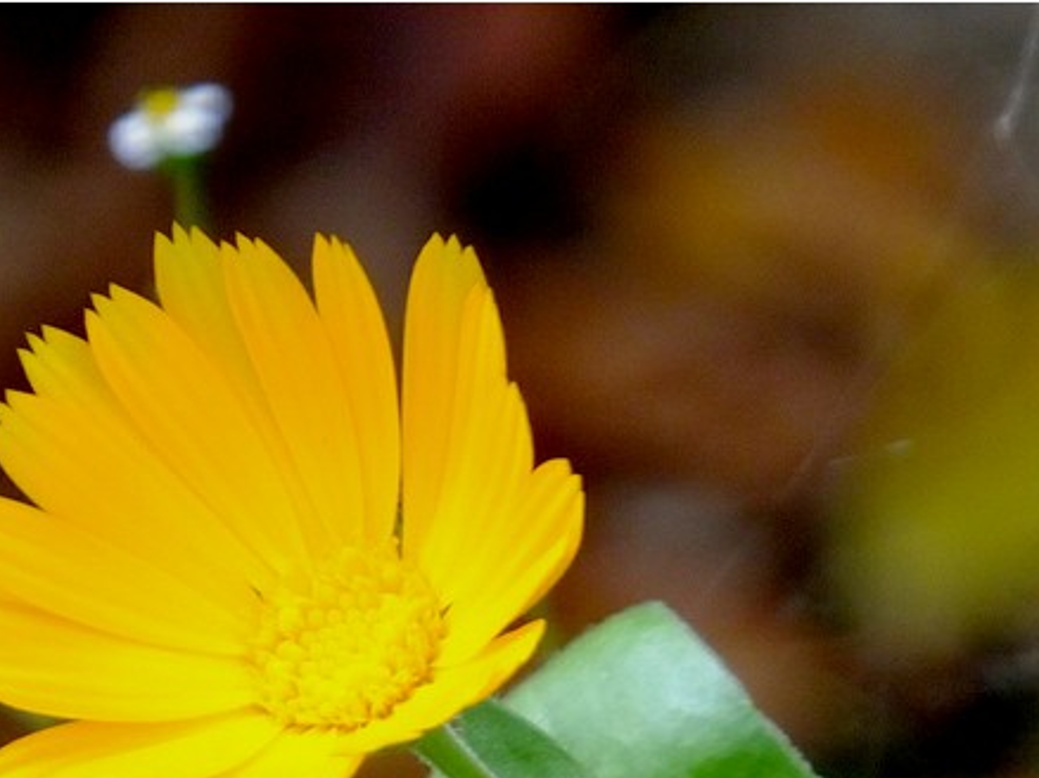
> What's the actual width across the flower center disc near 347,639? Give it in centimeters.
1.4 cm
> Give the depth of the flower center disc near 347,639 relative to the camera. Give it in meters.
0.251 m
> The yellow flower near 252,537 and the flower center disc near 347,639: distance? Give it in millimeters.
17 mm
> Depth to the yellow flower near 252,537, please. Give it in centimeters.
26.4 cm
